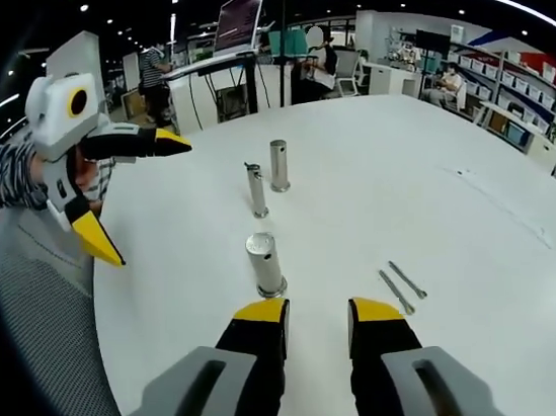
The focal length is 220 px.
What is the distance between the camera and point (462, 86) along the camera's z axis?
231.8 centimetres

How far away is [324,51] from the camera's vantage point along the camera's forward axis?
1845 mm

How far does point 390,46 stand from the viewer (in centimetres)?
372.2

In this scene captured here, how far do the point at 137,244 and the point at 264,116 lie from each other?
427 millimetres

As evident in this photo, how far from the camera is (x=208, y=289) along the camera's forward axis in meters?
0.18

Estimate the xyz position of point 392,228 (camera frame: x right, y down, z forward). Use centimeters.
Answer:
(12.8, 2.3, 21.6)

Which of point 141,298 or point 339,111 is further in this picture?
point 339,111

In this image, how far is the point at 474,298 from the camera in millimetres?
132

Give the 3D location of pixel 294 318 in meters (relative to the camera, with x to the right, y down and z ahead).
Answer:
(0.011, 0.089, 0.157)

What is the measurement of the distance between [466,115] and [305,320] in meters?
4.77

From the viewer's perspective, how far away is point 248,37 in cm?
47.1

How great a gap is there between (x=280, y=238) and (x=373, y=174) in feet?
0.59

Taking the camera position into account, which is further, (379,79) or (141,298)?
(379,79)

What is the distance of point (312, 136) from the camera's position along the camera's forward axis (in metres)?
0.41

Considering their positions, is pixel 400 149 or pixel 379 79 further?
pixel 379 79

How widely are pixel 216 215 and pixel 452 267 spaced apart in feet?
0.91

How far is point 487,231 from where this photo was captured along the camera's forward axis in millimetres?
187
